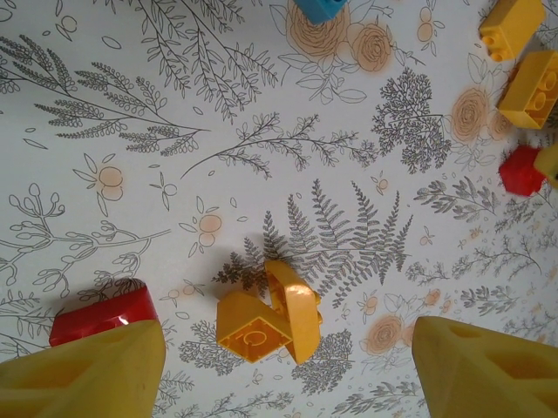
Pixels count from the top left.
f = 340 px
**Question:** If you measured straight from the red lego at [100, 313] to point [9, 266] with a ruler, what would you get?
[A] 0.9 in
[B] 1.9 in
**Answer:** B

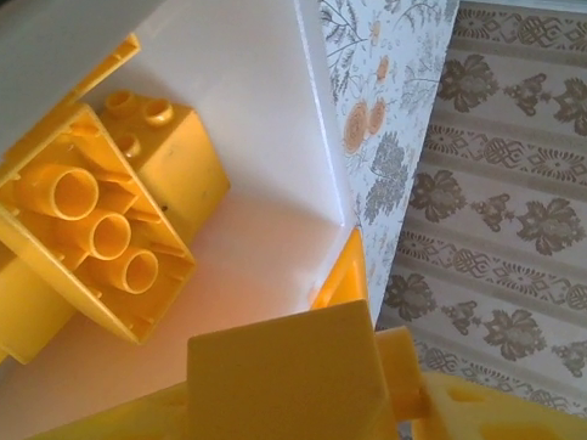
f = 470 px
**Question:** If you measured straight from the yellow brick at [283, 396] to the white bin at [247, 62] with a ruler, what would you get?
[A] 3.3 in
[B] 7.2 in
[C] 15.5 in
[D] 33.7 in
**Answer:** A

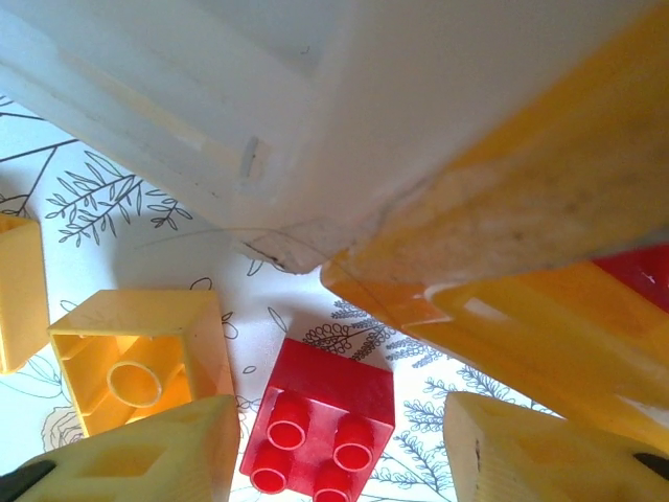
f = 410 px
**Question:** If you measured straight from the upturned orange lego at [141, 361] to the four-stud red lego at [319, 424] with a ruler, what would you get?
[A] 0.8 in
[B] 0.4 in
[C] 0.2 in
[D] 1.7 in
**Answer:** D

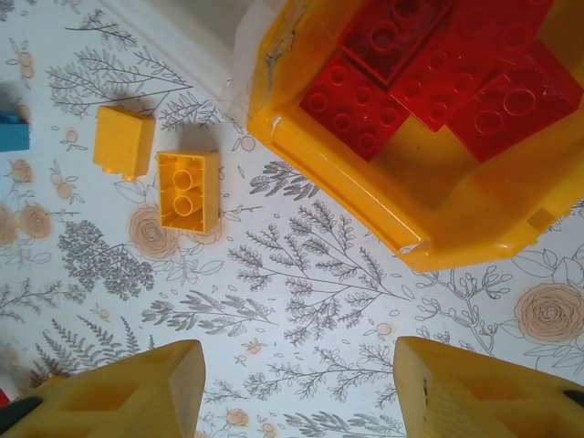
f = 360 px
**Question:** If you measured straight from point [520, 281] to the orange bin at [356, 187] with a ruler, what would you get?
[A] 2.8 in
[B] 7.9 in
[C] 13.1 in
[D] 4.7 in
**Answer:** D

